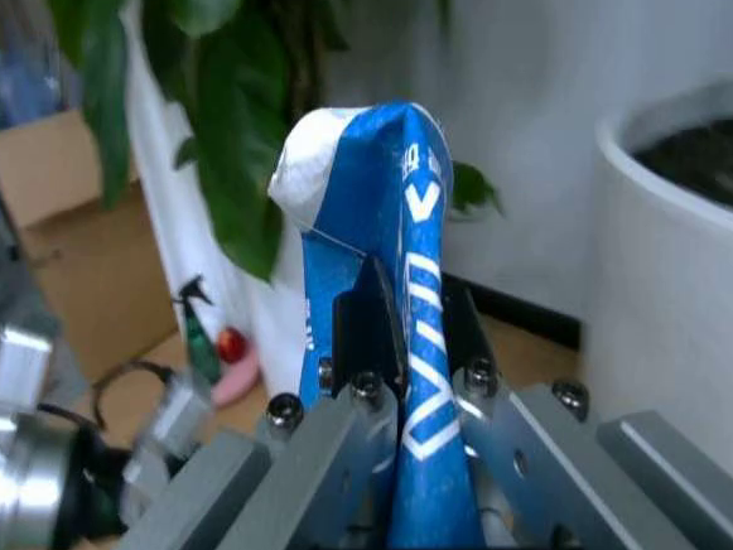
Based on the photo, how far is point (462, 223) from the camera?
107.9cm

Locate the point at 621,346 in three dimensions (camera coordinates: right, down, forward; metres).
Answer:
(0.241, 0.051, 0.389)

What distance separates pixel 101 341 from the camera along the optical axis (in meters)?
1.135

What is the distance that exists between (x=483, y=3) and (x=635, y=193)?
0.643 meters

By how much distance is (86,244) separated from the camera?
1.050 m

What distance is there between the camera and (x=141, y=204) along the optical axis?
1.135 metres

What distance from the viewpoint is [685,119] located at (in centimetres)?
50.0

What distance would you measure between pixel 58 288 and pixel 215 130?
31.09 inches

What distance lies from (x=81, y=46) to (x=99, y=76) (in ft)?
0.096

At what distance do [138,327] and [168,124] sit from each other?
19.83 inches

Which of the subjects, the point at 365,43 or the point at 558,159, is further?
the point at 365,43

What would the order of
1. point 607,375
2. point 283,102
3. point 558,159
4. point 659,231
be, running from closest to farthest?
1. point 659,231
2. point 607,375
3. point 283,102
4. point 558,159

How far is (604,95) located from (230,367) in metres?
0.988

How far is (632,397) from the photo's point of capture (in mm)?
381

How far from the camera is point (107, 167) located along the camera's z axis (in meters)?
0.532

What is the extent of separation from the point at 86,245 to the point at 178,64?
701 millimetres

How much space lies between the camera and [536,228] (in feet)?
3.103

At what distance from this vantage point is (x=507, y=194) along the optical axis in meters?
0.967

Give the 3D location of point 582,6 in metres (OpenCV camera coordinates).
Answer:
(0.395, -0.367, 0.750)

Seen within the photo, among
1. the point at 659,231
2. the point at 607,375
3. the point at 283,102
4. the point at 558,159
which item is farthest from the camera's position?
the point at 558,159

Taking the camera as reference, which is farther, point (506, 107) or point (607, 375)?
point (506, 107)

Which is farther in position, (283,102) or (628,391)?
(283,102)

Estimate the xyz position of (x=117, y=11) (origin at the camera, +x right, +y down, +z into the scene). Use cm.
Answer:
(-28.9, -22.9, 45.4)
